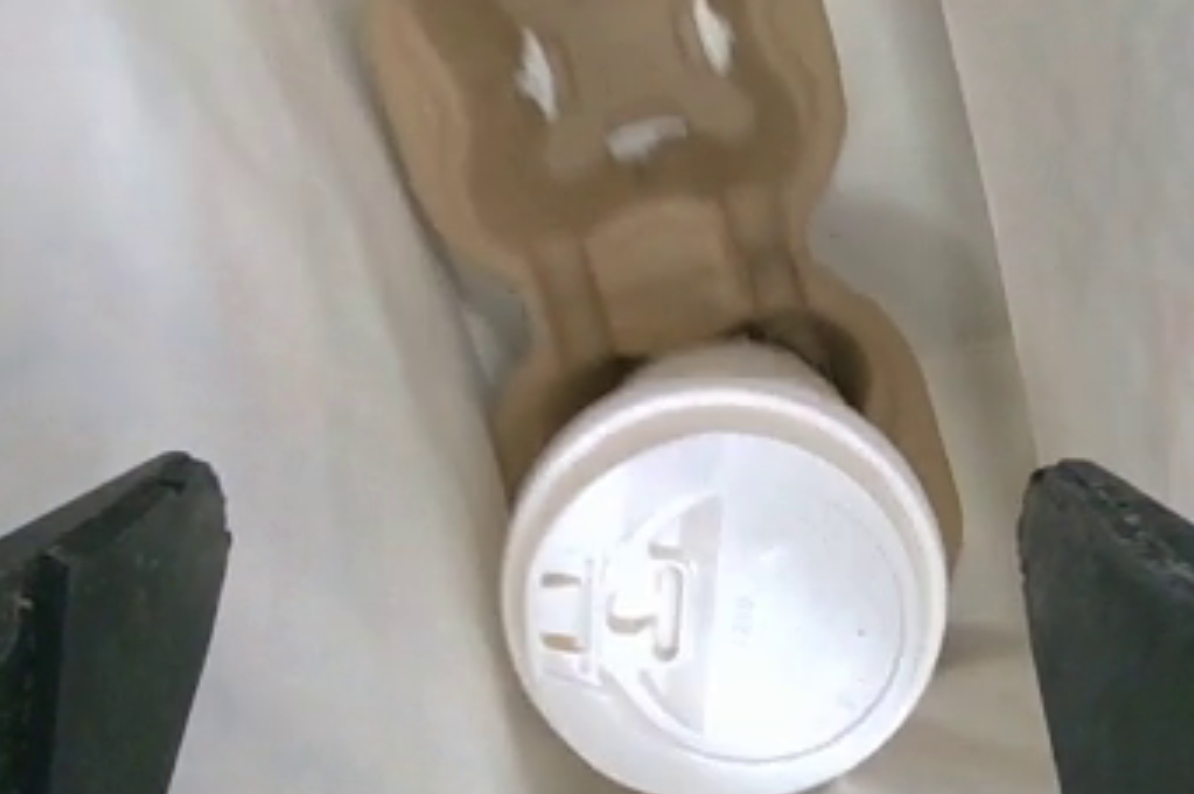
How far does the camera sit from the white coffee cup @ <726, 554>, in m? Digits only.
0.293
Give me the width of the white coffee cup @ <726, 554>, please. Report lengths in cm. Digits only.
8.9
